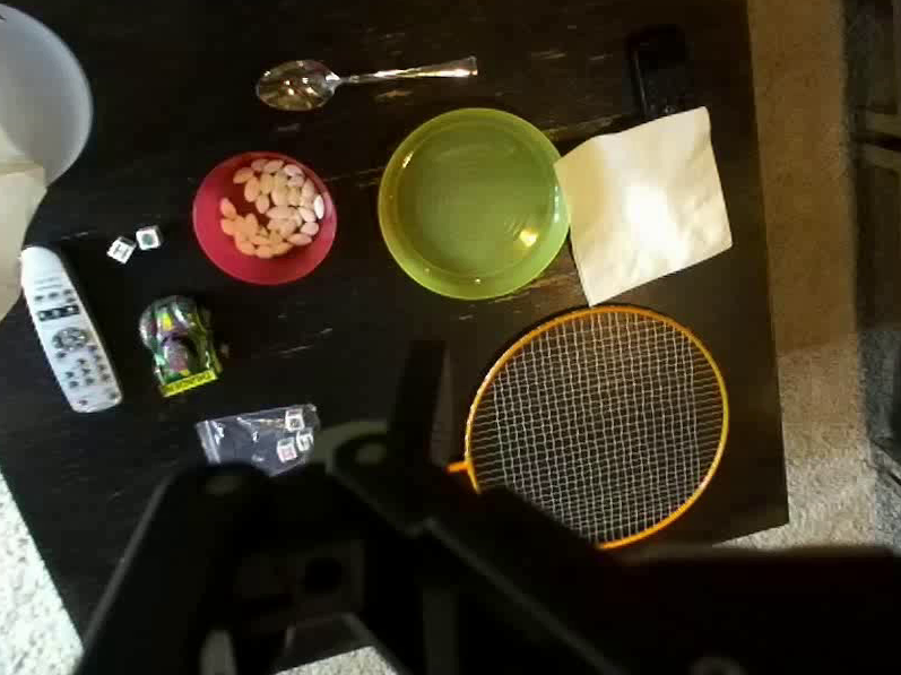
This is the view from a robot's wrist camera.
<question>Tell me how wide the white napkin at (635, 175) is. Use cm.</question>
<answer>15.3</answer>
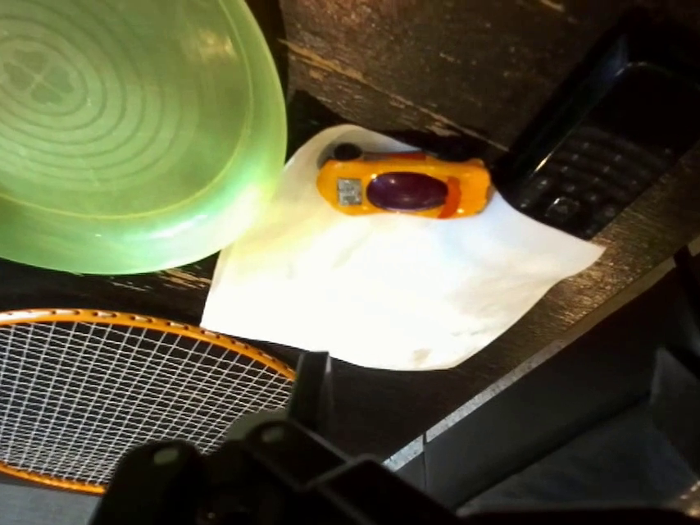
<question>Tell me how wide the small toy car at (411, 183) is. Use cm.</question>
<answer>2.6</answer>
